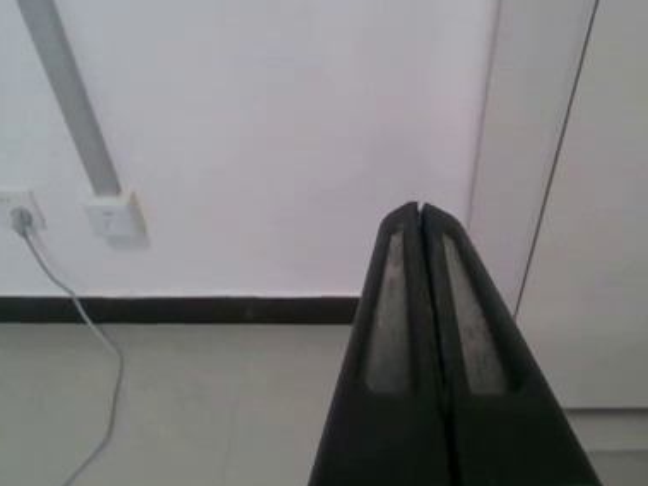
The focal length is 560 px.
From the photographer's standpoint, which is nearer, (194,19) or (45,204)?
(194,19)

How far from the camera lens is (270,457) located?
2.491 ft

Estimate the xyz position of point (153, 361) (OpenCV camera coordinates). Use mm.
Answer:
(-258, 181, 863)

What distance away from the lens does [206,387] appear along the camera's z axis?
83.2cm

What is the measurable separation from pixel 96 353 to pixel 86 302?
0.262ft

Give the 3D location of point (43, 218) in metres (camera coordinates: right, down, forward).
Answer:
(-0.379, -0.033, 0.785)

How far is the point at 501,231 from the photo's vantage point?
1.855 ft

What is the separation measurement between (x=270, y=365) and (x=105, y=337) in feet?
0.863

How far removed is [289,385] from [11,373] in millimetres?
413

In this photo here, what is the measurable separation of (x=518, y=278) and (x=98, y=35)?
51.2 cm

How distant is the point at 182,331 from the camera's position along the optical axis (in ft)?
2.943

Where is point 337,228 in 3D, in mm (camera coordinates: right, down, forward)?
(18, -19, 779)

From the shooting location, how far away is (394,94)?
649 mm

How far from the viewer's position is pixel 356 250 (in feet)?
2.627

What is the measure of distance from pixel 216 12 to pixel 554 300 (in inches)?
18.09

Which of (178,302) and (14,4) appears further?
(178,302)

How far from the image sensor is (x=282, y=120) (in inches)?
26.68

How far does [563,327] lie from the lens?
1.836ft

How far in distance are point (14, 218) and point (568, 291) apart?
70.0 cm

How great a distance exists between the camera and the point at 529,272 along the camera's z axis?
0.504 meters

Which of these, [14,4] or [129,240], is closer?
[14,4]
